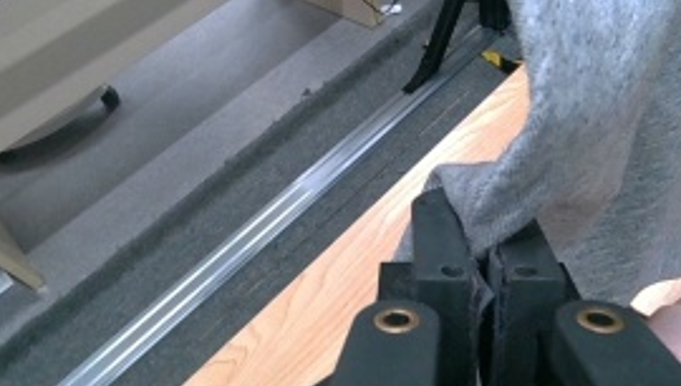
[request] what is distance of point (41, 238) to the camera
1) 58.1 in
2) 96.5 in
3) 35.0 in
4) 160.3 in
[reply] 1)
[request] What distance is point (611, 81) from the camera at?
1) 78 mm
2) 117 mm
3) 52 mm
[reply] 1)
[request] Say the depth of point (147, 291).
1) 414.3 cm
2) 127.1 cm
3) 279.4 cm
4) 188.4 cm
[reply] 2)
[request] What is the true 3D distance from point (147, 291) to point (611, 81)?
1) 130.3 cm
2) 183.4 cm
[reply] 1)
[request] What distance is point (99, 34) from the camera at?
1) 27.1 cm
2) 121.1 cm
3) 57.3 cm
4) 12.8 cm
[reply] 2)
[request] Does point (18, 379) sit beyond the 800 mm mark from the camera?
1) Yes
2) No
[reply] 1)
